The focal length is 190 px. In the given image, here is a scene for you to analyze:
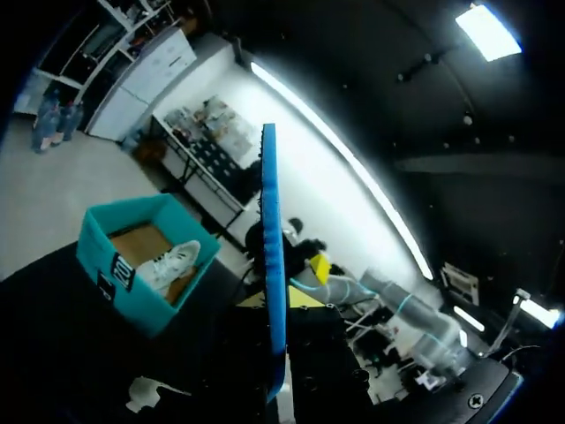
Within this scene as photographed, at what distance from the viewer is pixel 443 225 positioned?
9.120 feet

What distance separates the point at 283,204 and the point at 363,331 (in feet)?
10.247

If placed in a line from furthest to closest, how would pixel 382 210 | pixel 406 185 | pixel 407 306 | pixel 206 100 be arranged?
pixel 382 210
pixel 406 185
pixel 206 100
pixel 407 306

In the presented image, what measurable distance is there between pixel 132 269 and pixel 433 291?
623.8 cm

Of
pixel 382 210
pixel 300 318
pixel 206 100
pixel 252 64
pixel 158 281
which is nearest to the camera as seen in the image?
pixel 300 318

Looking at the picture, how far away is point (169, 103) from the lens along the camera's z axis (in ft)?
7.684

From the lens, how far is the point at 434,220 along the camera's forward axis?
117.01 inches

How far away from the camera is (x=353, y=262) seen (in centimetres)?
349.4

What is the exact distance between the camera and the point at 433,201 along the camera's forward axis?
2.689 metres

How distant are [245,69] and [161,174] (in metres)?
2.574

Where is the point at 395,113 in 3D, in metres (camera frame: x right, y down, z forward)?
(1.641, -1.536, 2.085)

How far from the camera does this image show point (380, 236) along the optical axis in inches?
137.21

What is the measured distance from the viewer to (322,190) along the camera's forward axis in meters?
3.227

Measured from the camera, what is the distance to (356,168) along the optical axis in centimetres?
292.4

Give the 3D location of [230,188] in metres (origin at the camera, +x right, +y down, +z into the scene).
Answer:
(-0.782, -0.423, 2.648)

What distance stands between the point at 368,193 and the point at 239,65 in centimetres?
364.3

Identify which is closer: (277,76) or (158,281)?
(158,281)

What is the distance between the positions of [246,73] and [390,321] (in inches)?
260.18

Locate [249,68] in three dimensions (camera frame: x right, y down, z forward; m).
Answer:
(-0.668, -2.876, 2.711)

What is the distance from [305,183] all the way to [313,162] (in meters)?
0.414

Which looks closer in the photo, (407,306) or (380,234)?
(407,306)

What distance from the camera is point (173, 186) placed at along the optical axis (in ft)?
9.376

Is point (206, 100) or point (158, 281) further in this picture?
point (206, 100)
